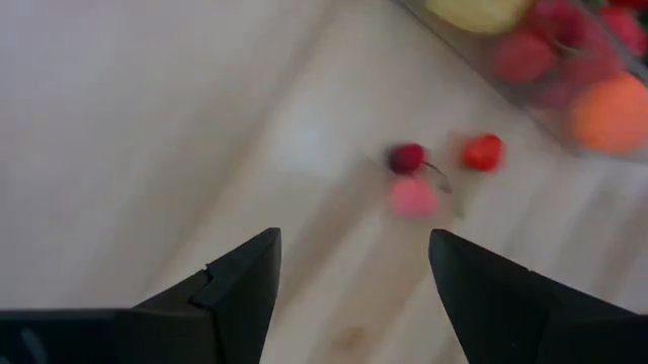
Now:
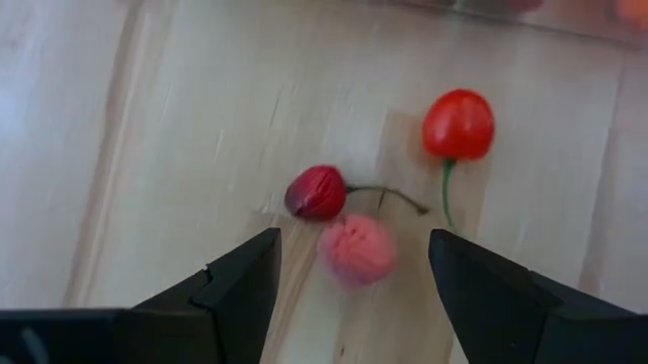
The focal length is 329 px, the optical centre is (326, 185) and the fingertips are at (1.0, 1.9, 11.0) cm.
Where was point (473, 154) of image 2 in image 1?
[484, 168]
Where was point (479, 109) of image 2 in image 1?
[497, 148]
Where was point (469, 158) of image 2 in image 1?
[481, 169]
